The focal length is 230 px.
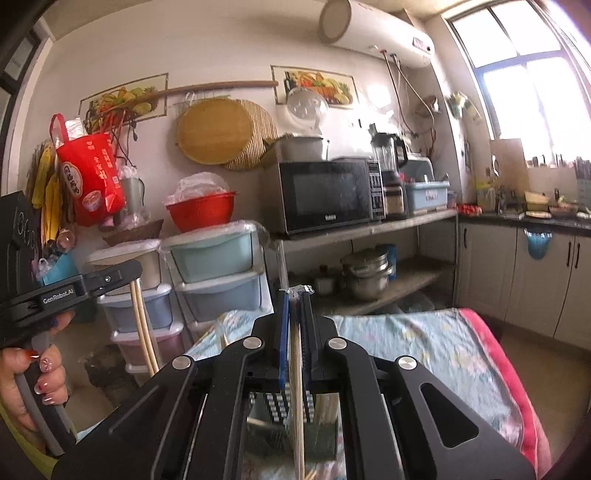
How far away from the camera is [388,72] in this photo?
1300 mm

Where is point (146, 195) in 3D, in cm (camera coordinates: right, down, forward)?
(-71.0, -23.1, 91.4)

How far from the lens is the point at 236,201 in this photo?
107.1 cm

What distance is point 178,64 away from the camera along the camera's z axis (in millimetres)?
845

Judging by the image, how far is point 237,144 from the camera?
100.1 centimetres

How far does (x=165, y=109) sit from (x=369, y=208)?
1.115 m

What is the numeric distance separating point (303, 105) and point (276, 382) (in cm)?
132.1

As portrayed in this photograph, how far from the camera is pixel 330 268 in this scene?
1.185 metres

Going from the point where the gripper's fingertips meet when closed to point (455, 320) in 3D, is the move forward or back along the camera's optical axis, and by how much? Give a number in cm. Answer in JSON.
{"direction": "forward", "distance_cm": 34.6}

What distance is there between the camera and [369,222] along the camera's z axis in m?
0.938

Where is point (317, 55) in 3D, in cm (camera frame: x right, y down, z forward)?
(16.1, -123.8, 111.8)

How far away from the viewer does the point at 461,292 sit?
1.200 m

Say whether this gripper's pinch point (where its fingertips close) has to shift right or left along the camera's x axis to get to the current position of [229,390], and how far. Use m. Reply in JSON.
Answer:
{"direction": "left", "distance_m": 0.020}

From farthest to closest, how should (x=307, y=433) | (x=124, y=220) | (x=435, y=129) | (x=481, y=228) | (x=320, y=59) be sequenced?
(x=435, y=129) > (x=320, y=59) > (x=481, y=228) > (x=124, y=220) > (x=307, y=433)

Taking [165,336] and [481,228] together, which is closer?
[165,336]

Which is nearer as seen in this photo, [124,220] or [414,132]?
[124,220]

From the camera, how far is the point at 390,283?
1137 millimetres

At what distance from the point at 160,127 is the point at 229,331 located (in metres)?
1.000

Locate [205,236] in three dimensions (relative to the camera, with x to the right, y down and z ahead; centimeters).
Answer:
(-28.6, -2.1, 70.2)

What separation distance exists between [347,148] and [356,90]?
47.8 cm

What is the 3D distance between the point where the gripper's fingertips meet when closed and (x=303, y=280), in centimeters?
99.8

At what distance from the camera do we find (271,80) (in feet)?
3.438

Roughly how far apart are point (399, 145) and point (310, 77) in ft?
2.293

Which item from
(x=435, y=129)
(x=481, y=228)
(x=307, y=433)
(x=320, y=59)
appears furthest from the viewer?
(x=435, y=129)

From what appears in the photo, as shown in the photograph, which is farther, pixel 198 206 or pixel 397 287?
pixel 397 287

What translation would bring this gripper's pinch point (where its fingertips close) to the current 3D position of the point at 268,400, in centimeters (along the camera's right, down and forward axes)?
(-3.8, 19.8, 14.9)

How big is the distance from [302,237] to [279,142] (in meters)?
0.368
